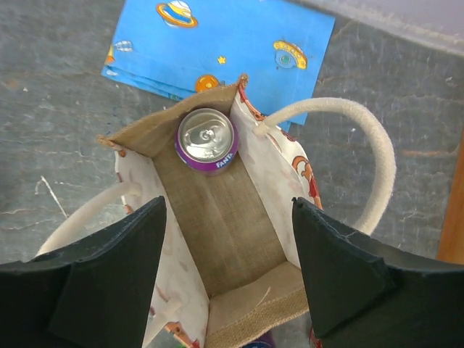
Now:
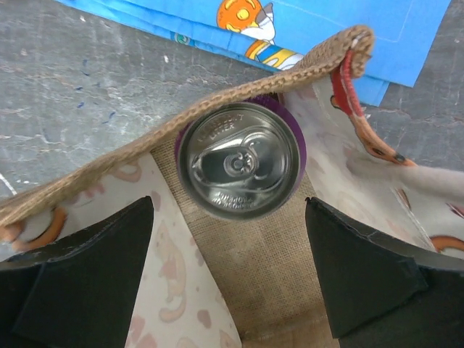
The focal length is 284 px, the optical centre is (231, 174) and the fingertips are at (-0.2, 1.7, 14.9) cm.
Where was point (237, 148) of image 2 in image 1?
[204, 130]
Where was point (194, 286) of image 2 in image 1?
[176, 244]
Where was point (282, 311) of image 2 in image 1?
[238, 276]
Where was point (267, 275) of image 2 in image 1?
[227, 247]
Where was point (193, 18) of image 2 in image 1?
[182, 86]
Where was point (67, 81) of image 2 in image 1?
[102, 119]
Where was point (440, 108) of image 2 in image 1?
[320, 137]
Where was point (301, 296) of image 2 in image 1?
[250, 263]
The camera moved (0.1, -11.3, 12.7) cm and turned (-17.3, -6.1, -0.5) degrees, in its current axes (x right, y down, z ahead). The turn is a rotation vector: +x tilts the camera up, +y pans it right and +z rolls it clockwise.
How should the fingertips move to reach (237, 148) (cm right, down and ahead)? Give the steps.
In image 1: (204, 130)
Lens distortion: small
Without the rotation = (204, 130) rotated by (17.3, 6.1, 0.5) degrees = (234, 35)
Shift in y = 35 - 148 = -113 px
Pixels from centre = 35 - 174 = -139 px
Depth = (focal length × move down - pixels from centre × move ahead) / shift = (284 × (-11.3) - (-139) × 12.7) / (-113) = (-3209.2 - (-1765.3)) / (-113) = -1443.9 / (-113) = 12.8 cm
Right of the camera = (x - centre x) × depth / focal length = (237 - 231) × 12.8 / 284 = 0.3 cm
Down from the camera = (y - centre y) × depth / focal length = (148 - 174) × 12.8 / 284 = -1.2 cm
Offset = (right, down, depth) - fingertips = (0.3, -1.2, 12.8) - (-0.2, 1.7, 14.9) = (0.5, -2.9, -2.1) cm
Between the fingers? no
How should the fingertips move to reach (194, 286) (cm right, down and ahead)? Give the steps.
In image 1: (176, 244)
Lens distortion: small
Without the rotation = (176, 244) rotated by (17.3, 6.1, 0.5) degrees = (208, 156)
Shift in y = 156 - 286 = -130 px
Pixels from centre = 156 - 174 = -18 px
Depth = (focal length × move down - pixels from centre × move ahead) / shift = (284 × (-11.3) - (-18) × 12.7) / (-130) = (-3209.2 - (-228.6)) / (-130) = -2980.6 / (-130) = 22.9 cm
Right of the camera = (x - centre x) × depth / focal length = (194 - 231) × 22.9 / 284 = -3.0 cm
Down from the camera = (y - centre y) × depth / focal length = (286 - 174) × 22.9 / 284 = 9.0 cm
Offset = (right, down, depth) - fingertips = (-3.0, 9.0, 22.9) - (-0.2, 1.7, 14.9) = (-2.8, 7.3, 8.0) cm
Between the fingers? no
